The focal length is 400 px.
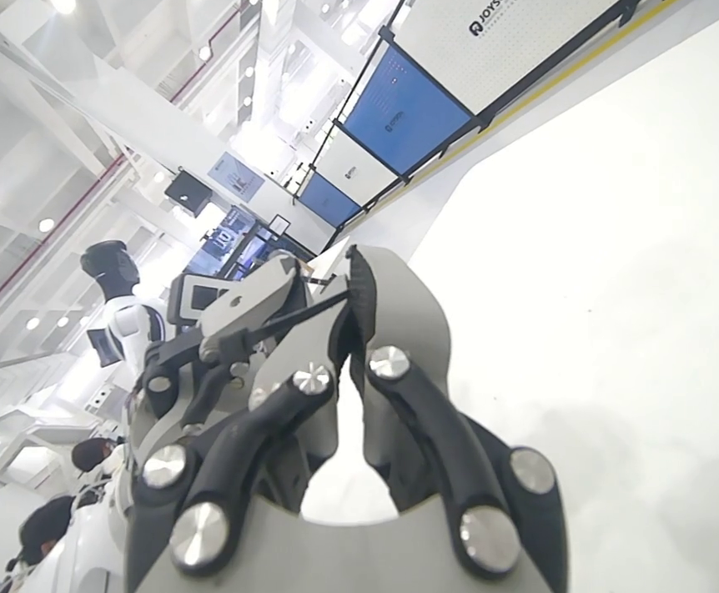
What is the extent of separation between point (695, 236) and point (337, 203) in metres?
5.038

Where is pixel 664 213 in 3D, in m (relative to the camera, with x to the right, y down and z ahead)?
(0.211, -0.058, 0.254)

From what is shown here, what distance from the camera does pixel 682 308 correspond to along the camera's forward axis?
0.209 meters

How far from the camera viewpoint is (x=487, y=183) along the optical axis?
53.9 centimetres

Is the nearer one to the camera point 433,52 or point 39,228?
point 433,52

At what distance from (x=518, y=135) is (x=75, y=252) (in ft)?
25.019

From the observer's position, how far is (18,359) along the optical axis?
682.6 centimetres

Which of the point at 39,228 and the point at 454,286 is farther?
the point at 39,228

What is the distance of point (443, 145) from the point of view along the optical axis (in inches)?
128.32

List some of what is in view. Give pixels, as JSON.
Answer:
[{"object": "black zip tie", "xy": [284, 321]}]

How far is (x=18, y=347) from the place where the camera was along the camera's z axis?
677.5 centimetres

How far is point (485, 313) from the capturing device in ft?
1.202

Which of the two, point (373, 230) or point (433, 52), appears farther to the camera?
point (373, 230)

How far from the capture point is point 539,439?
0.779ft

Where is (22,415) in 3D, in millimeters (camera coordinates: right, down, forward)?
(-5966, 2086, 6721)

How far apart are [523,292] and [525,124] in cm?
229.4

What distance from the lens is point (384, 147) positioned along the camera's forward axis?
3.677 metres

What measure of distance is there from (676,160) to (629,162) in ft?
0.146
